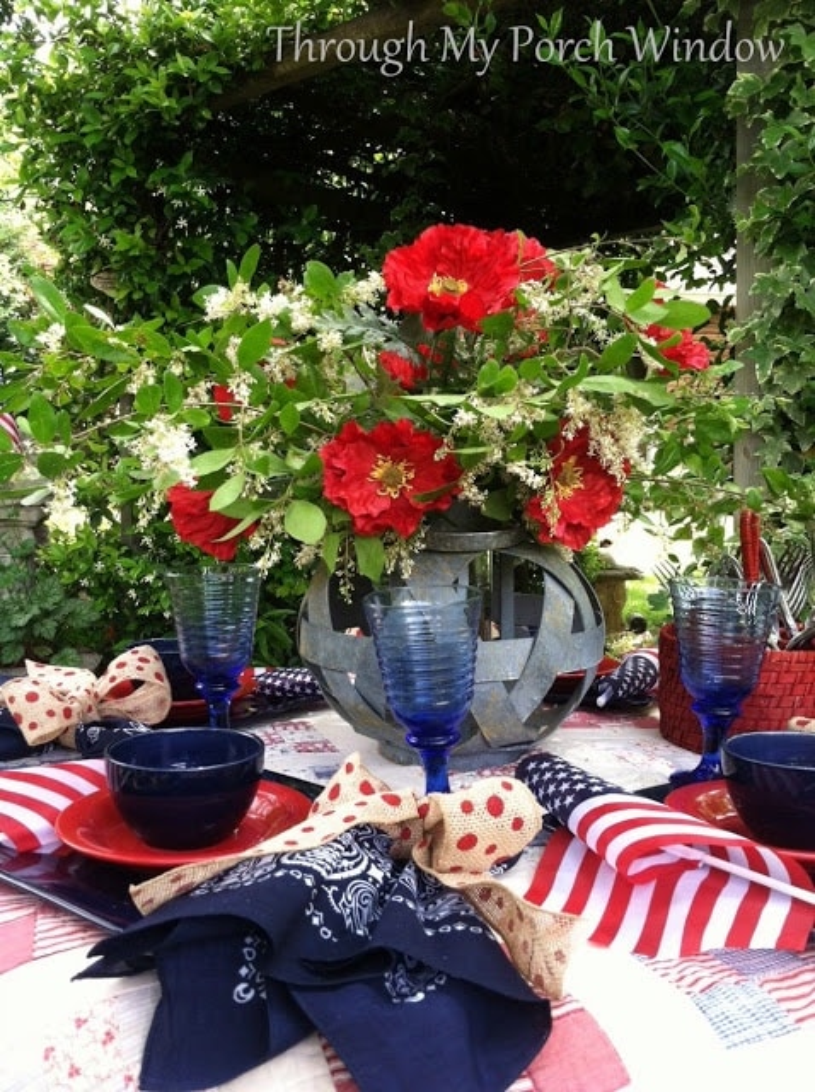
Q: Between the blue bandana napkin at 331,973 and the galvanized metal lantern, what's closest to the camera? Answer in a sentence.
A: Out of the blue bandana napkin at 331,973 and the galvanized metal lantern, closest to the camera is the blue bandana napkin.
Q: Can u tell how long the blue bandana napkin at 331,973 is
(in centimetres) Answer in a sentence.
A: In real life, the blue bandana napkin at 331,973 is about 29.1 cm long.
Q: How far is the polka dot fabric bow at 432,847 from me, looking through this camera? (in centimetres) Answer in a sentence.
A: The range from the camera to the polka dot fabric bow at 432,847 is 111.5 cm.
